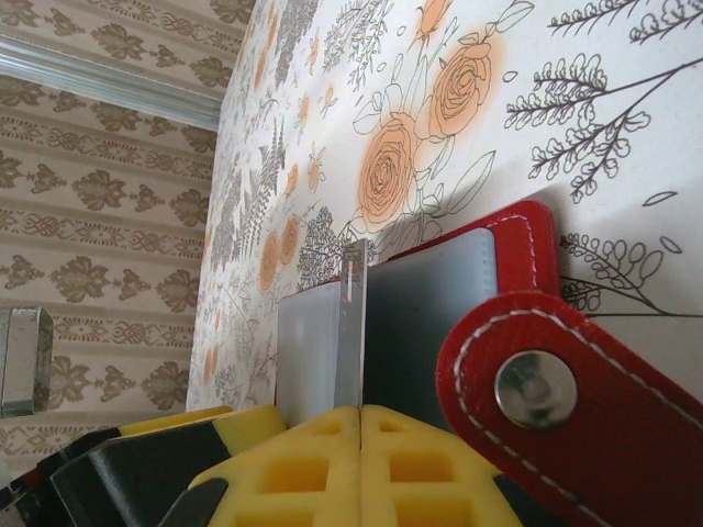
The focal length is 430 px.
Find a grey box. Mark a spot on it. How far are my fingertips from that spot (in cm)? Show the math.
Where the fingertips would meet: at (360, 426), depth ≈ 9.3 cm
Grey box: at (25, 326), depth ≈ 16.9 cm
Ahead = object depth − fingertip depth = 16.9 − 9.3 = 7.6 cm
Right of the fingertips ≈ -13.2 cm
Down from the fingertips ≈ -1.0 cm
Straight-line distance = √(ahead² + right² + down²) = √(7.6² + (-13.2)² + (-1.0)²) = 15.3 cm
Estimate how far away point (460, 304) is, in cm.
9.2
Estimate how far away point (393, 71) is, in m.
0.159
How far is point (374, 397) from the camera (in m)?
0.119
